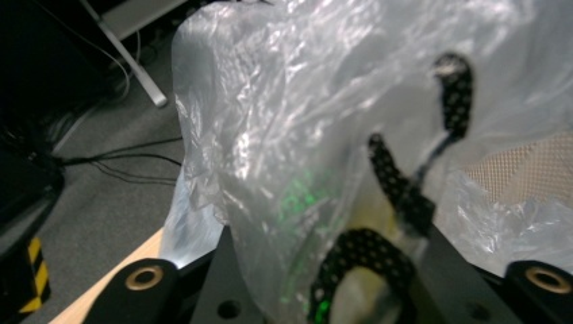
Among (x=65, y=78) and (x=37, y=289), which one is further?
(x=65, y=78)

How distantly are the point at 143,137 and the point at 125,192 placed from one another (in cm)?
33.6

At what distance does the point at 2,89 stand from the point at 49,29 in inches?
19.94

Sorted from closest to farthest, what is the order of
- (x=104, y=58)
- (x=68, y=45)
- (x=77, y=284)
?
(x=77, y=284) → (x=68, y=45) → (x=104, y=58)

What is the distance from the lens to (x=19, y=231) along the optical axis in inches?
54.62

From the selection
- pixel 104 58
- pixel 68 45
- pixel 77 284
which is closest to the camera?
pixel 77 284

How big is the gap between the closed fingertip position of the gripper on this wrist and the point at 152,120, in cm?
173.5

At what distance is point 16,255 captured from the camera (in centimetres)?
131.9

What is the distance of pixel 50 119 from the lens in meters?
1.88

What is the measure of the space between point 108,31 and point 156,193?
3.397 ft

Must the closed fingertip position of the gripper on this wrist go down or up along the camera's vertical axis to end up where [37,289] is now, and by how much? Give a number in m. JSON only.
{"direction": "down", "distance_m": 0.528}

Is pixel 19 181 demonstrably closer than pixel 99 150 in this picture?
Yes

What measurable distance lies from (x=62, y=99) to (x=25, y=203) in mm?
673

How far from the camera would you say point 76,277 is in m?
1.22

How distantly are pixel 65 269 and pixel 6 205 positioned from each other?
0.46 metres

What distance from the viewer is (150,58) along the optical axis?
1.97 metres

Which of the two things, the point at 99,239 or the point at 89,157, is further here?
the point at 89,157

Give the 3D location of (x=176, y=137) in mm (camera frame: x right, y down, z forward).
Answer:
(-579, -133, 1537)

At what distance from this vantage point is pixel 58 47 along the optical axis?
1.49 meters

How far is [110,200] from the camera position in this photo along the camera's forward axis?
1404 mm

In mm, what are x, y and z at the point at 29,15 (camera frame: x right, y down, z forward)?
(-1191, -679, 1349)

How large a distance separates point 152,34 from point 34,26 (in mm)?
662

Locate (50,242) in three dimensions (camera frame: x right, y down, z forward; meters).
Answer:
(-1.093, 0.371, 1.347)

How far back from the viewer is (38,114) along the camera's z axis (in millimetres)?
1782

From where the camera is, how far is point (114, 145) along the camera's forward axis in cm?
160.9

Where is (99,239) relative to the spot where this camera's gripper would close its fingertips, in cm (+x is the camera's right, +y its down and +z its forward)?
(-84.5, 33.8, 118.5)
